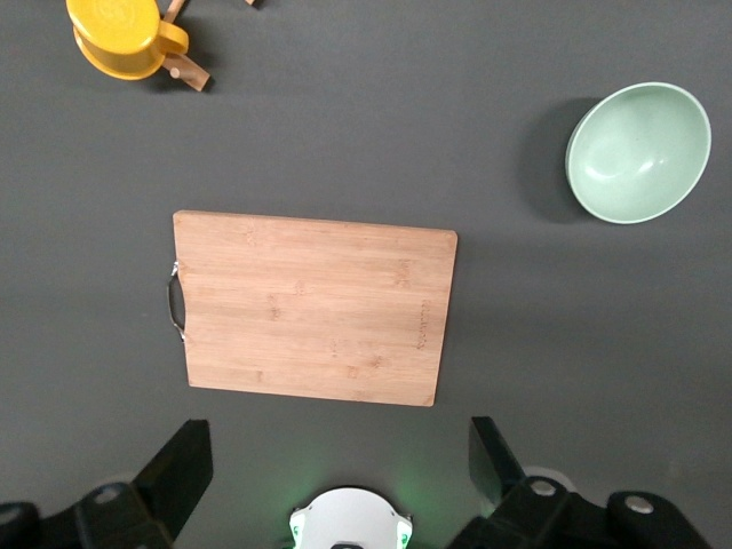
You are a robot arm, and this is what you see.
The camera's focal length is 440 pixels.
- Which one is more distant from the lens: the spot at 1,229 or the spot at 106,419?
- The spot at 106,419
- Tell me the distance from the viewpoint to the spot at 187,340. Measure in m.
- 0.573 m
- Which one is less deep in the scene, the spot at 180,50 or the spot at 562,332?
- The spot at 180,50
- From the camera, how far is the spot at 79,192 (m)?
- 0.521 m
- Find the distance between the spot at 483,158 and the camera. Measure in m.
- 0.490 m
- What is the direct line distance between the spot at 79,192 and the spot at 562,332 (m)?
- 0.612 m
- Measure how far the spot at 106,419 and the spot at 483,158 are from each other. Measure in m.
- 0.622 m
